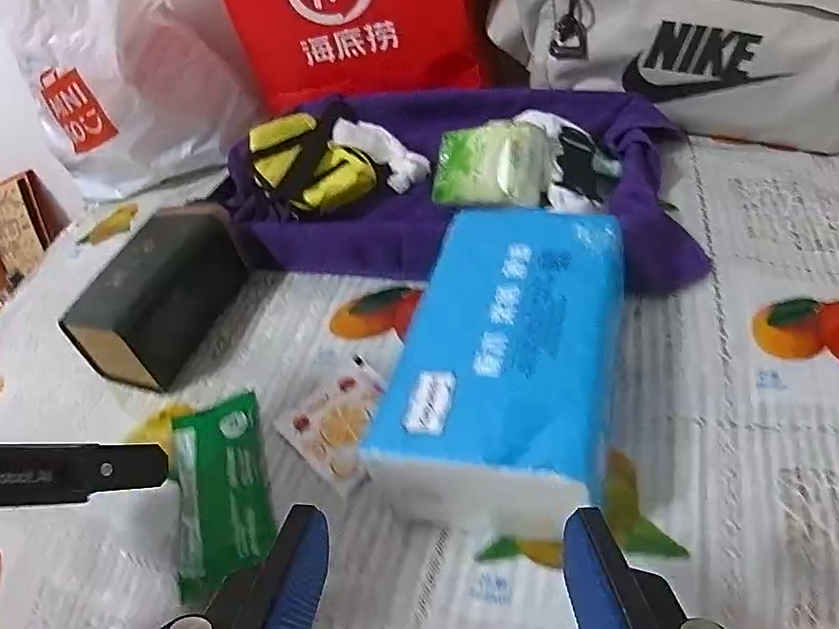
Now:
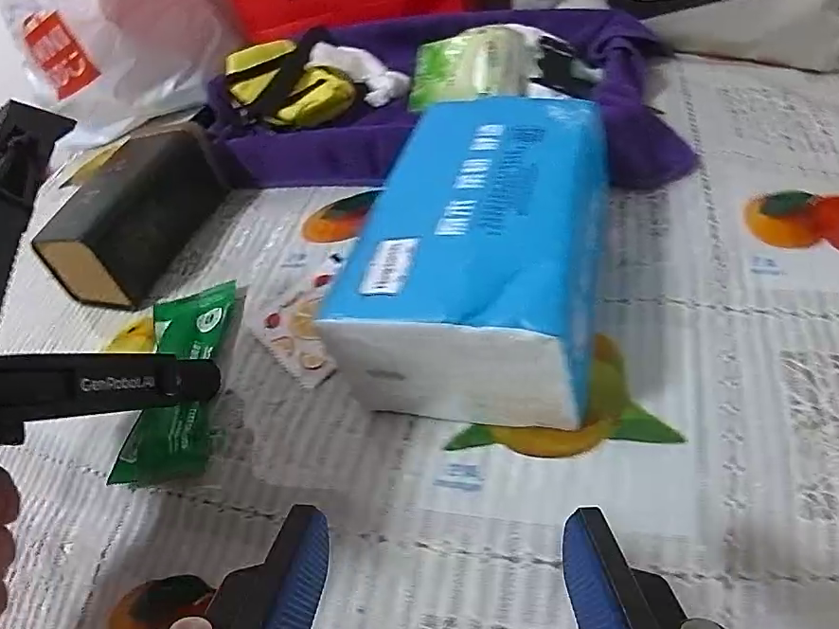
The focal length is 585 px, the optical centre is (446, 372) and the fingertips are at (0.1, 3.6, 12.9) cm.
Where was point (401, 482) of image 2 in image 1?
[436, 590]
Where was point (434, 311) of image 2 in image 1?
[473, 453]
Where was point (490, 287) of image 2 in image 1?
[525, 433]
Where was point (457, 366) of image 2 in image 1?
[489, 487]
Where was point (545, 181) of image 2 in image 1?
[573, 318]
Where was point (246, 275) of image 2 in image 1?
[277, 369]
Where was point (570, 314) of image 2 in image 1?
[593, 449]
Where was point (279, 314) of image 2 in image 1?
[308, 417]
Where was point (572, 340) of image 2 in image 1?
[595, 474]
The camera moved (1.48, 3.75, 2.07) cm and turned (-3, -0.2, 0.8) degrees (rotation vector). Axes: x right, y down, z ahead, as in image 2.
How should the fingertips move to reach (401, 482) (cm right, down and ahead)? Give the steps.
In image 1: (436, 590)
Lens distortion: too large to triangulate
Depth by eye ≈ 21.4 cm
Right of the camera = (x - centre x) × depth / focal length = (401 - 446) × 21.4 / 585 = -1.6 cm
Down from the camera = (y - centre y) × depth / focal length = (482 - 372) × 21.4 / 585 = 4.0 cm
From the fingertips = (right, down, depth) - fingertips = (-1.6, 4.0, 21.4) - (0.1, 3.6, 12.9) = (-1.7, 0.4, 8.5) cm
If I closed now, would that point be between the fingertips? no
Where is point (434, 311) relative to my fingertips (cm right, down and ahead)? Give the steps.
In image 1: (473, 453)
Lens distortion: small
Without the rotation = (473, 453) rotated by (3, 0.2, -0.8) degrees = (476, 422)
Disparity in y = 422 - 311 = 111 px
Pixels from centre = 422 - 372 = 50 px
Depth = (focal length × move down - pixels from centre × move ahead) / disparity = (585 × 3.75 - 50 × 2.07) / 111 = (2193.75 - 103.5) / 111 = 2090.25 / 111 = 18.8 cm
Right of the camera = (x - centre x) × depth / focal length = (434 - 446) × 18.8 / 585 = -0.4 cm
Down from the camera = (y - centre y) × depth / focal length = (311 - 372) × 18.8 / 585 = -2.0 cm
From the fingertips = (right, down, depth) - fingertips = (-0.4, -2.0, 18.8) - (0.1, 3.6, 12.9) = (-0.5, -5.6, 5.9) cm
If I closed now, would that point be between the fingertips? no
